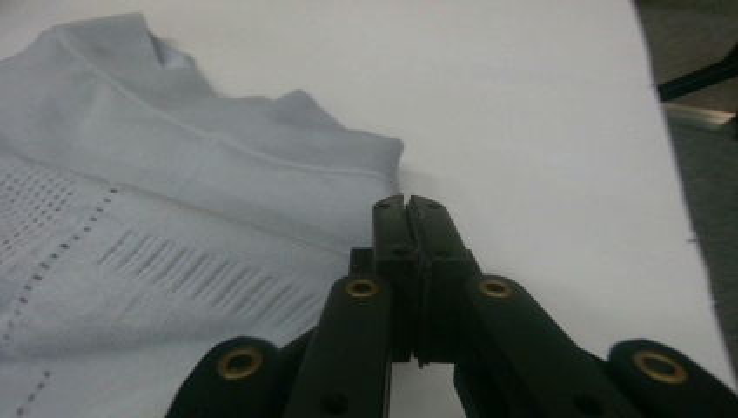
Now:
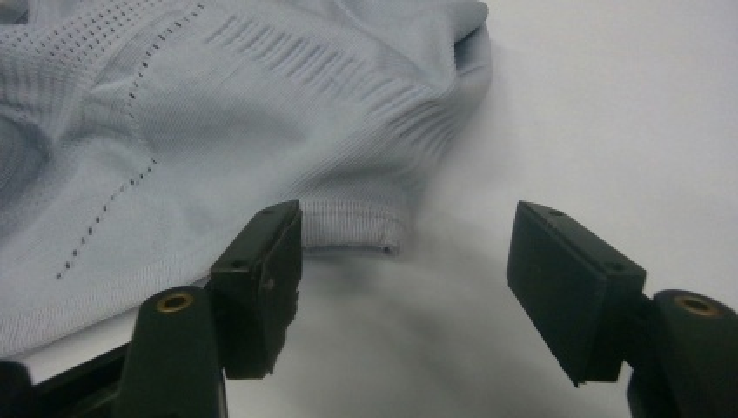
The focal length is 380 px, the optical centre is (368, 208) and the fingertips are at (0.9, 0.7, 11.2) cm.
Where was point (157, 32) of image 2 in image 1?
[39, 260]
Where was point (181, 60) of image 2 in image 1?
[69, 291]
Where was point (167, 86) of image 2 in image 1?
[54, 326]
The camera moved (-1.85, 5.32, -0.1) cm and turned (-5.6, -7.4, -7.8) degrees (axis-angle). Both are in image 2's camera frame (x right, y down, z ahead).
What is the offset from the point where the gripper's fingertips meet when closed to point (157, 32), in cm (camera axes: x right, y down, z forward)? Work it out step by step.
In image 1: (39, 260)
Lens distortion: small
Without the rotation = (39, 260) rotated by (5.6, 7.4, 7.8) degrees = (116, 182)
Parallax in y = 182 - 32 = 150 px
Pixels from centre = 182 - 208 = -26 px
Depth = (focal length · move down - pixels from centre · move ahead) / parallax = (380 · 5.32 - (-26) · (-0.1)) / 150 = (2021.6 - 2.6) / 150 = 2019 / 150 = 13.5 cm
Right of the camera = (x - centre x) · depth / focal length = (157 - 368) · 13.5 / 380 = -7.5 cm
Down from the camera = (y - centre y) · depth / focal length = (32 - 208) · 13.5 / 380 = -6.3 cm
Offset = (right, down, depth) - fingertips = (-7.5, -6.3, 13.5) - (0.9, 0.7, 11.2) = (-8.4, -7.0, 2.3) cm
Would the fingertips close on that exact spot? no
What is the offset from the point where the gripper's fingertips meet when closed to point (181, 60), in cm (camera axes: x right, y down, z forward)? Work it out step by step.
In image 1: (69, 291)
Lens distortion: small
Without the rotation = (69, 291) rotated by (5.6, 7.4, 7.8) degrees = (139, 213)
Parallax in y = 213 - 60 = 153 px
Pixels from centre = 213 - 208 = 5 px
Depth = (focal length · move down - pixels from centre · move ahead) / parallax = (380 · 5.32 - 5 · (-0.1)) / 153 = (2021.6 - (-0.5)) / 153 = 2022.1 / 153 = 13.2 cm
Right of the camera = (x - centre x) · depth / focal length = (181 - 368) · 13.2 / 380 = -6.5 cm
Down from the camera = (y - centre y) · depth / focal length = (60 - 208) · 13.2 / 380 = -5.1 cm
Offset = (right, down, depth) - fingertips = (-6.5, -5.1, 13.2) - (0.9, 0.7, 11.2) = (-7.4, -5.8, 2.0) cm
Would the fingertips close on that exact spot? no
